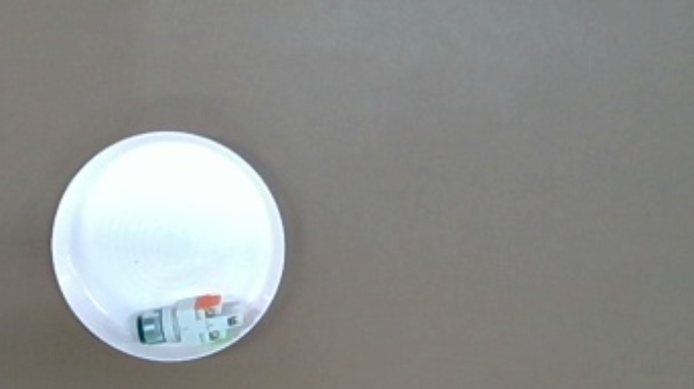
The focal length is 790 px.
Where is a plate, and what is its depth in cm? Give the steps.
Location: (167, 221)
Edges: (53, 246), (283, 246)
Apparent size = 283 - 53 = 230 px
Actual size: about 18.3 cm
Depth = focal length * actual size / apparent size = 790 * 18.3 / 230 = 62.9 cm
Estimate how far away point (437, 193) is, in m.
0.63
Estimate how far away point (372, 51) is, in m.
0.62
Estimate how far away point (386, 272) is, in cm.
63.8
